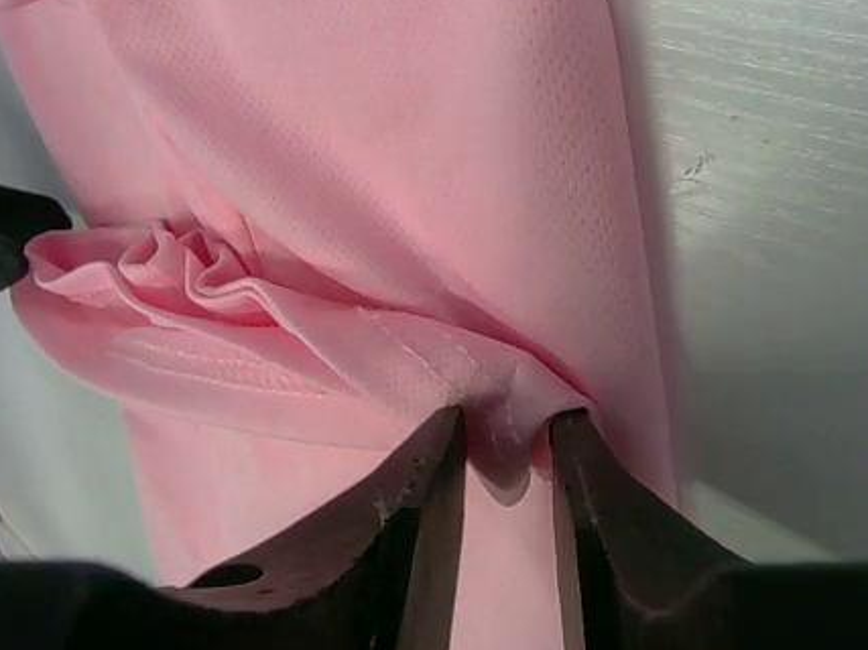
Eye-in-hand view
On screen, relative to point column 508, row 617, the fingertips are higher.
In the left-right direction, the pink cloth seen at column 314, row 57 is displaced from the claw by 0.04 meters left.
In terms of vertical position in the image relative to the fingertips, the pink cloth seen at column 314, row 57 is further up.
